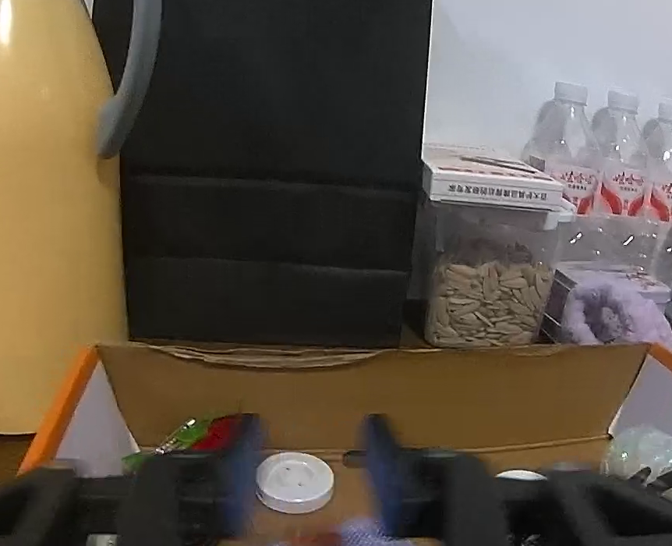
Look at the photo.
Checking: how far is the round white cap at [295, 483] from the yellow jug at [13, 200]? 8.1 inches
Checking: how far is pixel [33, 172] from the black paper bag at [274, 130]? 7.7 inches
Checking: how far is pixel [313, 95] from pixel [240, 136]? 2.4 inches
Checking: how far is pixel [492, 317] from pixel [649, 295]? 5.9 inches
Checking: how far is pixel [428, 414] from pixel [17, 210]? 9.8 inches
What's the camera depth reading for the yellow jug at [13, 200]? 10.5 inches
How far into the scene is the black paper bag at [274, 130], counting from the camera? 16.6 inches
